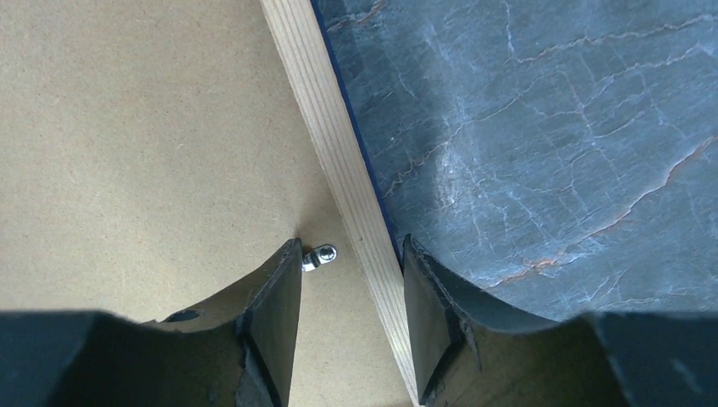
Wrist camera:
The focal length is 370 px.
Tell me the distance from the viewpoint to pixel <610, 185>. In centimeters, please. 14.5 centimeters.
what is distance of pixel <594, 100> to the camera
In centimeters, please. 13.3 centimeters.
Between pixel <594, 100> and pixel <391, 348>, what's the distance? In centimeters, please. 13.5 centimeters.
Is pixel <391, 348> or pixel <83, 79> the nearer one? Pixel <83, 79>.
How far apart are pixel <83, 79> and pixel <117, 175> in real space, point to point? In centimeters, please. 3.7 centimeters.
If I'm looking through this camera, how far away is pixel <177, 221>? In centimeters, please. 15.3 centimeters.
